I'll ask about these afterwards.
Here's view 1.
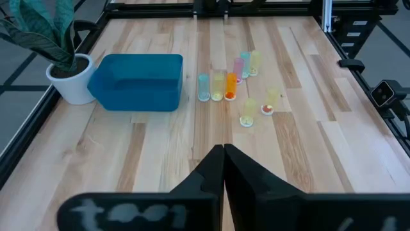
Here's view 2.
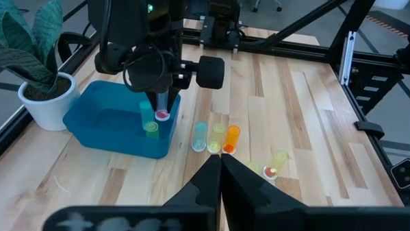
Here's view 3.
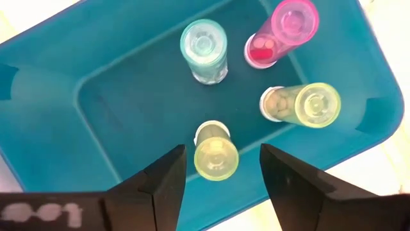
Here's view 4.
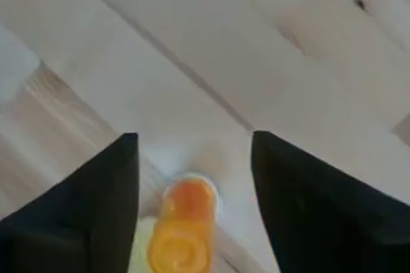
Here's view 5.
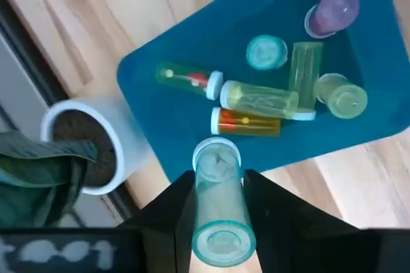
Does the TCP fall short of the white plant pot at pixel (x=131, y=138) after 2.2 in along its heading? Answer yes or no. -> Yes
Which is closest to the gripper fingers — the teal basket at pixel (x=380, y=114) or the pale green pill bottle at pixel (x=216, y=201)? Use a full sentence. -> Of the teal basket at pixel (x=380, y=114) and the pale green pill bottle at pixel (x=216, y=201), the one closer to the gripper's fingertips is the pale green pill bottle.
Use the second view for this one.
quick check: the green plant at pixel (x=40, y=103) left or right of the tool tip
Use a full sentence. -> To bring the tool in line with the green plant at pixel (x=40, y=103), nudge it left.
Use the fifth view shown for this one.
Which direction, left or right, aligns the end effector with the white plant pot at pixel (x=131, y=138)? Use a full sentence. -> To center on the white plant pot at pixel (x=131, y=138), the arm must translate left.
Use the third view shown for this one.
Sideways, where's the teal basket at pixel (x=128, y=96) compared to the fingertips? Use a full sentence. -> The arm's lateral step to align the jaws with the teal basket at pixel (x=128, y=96) is 2.8 in to the left.
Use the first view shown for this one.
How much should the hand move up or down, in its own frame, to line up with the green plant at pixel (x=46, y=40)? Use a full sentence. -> Measured in the wrist cam image, the green plant at pixel (x=46, y=40)'s vertical distance from the end effector's aim line is 2.4 in up.
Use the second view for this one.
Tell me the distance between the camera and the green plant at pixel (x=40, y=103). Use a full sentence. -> The camera sees the green plant at pixel (x=40, y=103) at a depth of 14.8 in.
